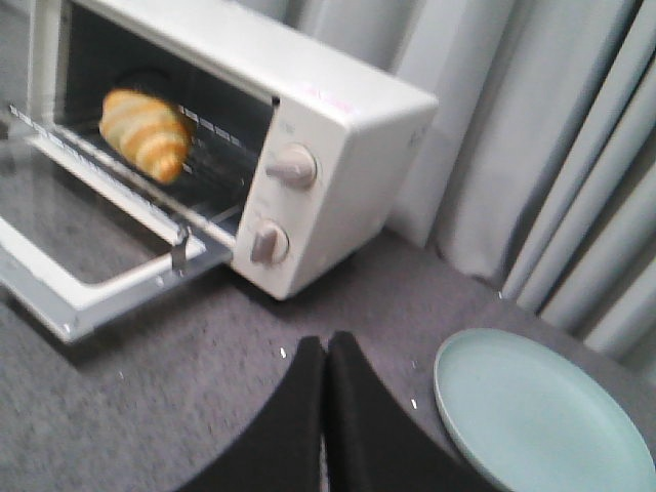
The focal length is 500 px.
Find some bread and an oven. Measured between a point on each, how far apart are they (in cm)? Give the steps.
Bread: at (141, 127), depth ≈ 45.2 cm
Oven: at (309, 135), depth ≈ 38.2 cm
Gap across the image ≈ 15.4 cm
Depth gap = 45.2 − 38.2 = 7.0 cm
Total distance = √(gap across the image² + depth gap²) = √(15.4² + 7.0²) = 16.9 cm
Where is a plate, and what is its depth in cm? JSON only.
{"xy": [529, 419], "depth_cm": 45.8}
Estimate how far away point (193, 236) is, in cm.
46.2
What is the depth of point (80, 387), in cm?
34.5
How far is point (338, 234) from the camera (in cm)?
46.7
